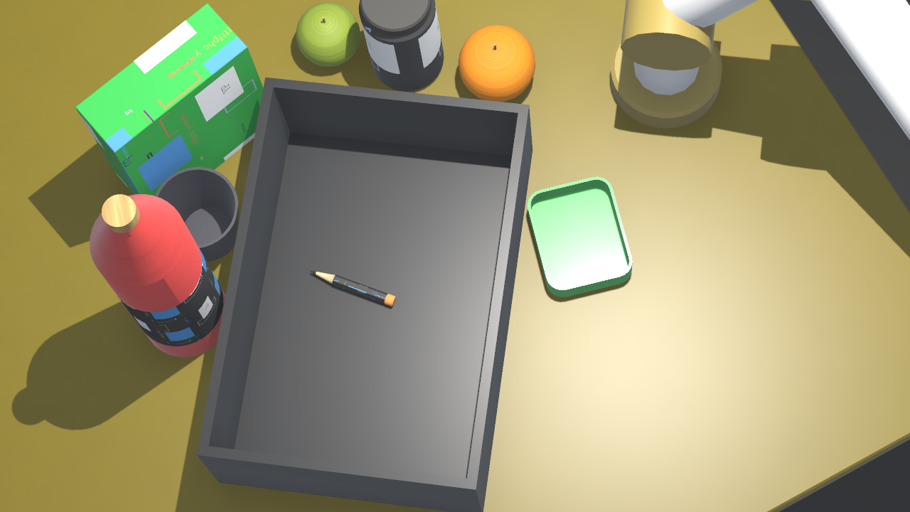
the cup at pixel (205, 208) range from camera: 6.9ft
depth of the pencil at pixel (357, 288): 6.7ft
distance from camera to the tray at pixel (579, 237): 6.8ft
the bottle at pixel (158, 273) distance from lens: 6.0ft
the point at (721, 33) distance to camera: 7.0ft
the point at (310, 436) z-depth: 6.6ft
